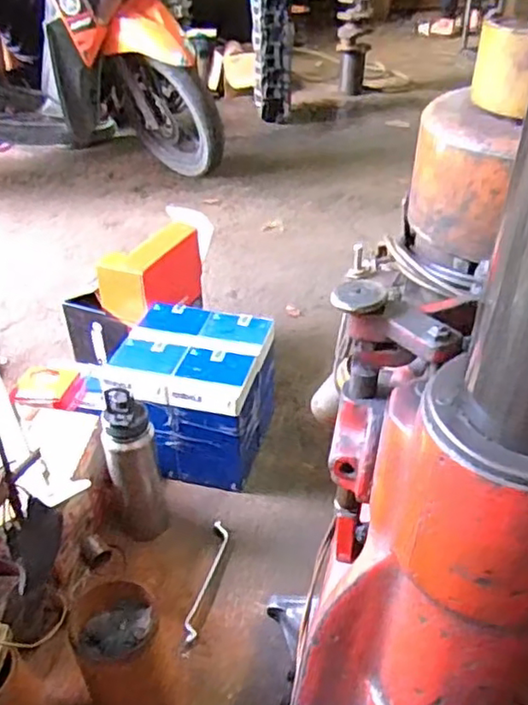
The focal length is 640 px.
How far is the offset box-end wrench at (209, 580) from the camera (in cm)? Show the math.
Opposite edges: (223, 525), (186, 651)
True size parallel to the image plane: about 20.4 cm
Size in the image = sqrt((223 - 186)^2 + (651 - 525)^2) = 131 px
Distance = focal length * true size / size in the image = 640 * 20.4 / 131 = 99.7 cm
